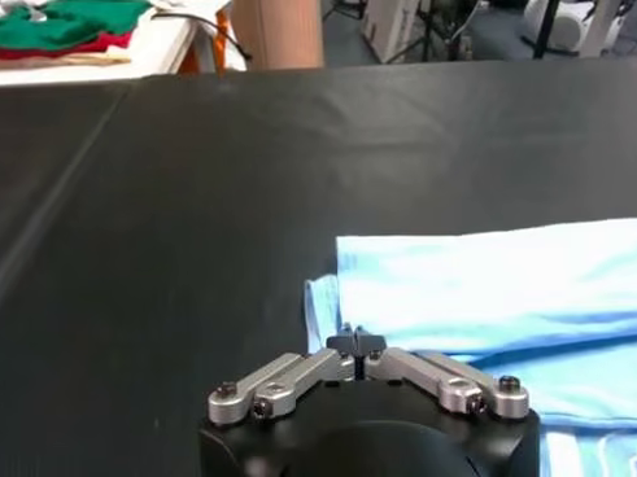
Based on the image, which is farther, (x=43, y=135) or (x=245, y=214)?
(x=43, y=135)

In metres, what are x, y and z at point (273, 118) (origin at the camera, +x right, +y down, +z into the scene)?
(-0.051, -0.137, 0.491)

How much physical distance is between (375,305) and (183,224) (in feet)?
0.57

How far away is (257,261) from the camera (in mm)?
316

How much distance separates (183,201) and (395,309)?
0.693ft

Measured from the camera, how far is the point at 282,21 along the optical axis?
1.50 metres

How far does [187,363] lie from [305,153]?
0.800ft

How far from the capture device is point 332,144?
439 mm

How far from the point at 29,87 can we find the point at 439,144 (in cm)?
54.3

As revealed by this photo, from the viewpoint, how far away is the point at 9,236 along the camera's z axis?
0.35 m

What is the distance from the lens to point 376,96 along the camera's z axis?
1.712 feet

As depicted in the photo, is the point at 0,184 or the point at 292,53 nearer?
the point at 0,184

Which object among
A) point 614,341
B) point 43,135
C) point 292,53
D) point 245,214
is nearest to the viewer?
point 614,341

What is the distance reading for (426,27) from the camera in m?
2.15

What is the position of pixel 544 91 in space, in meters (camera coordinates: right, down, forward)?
(0.282, -0.184, 0.516)

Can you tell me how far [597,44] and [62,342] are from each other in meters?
2.00

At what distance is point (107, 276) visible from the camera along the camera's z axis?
0.31m

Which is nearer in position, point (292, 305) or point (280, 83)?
point (292, 305)

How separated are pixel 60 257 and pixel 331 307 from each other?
21.4 cm

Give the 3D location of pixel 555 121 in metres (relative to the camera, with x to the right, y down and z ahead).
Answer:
(0.263, -0.130, 0.457)

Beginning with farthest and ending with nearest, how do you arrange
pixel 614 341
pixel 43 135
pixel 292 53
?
pixel 292 53
pixel 43 135
pixel 614 341

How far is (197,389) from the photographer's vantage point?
24.1 cm

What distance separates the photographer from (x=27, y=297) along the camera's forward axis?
302mm
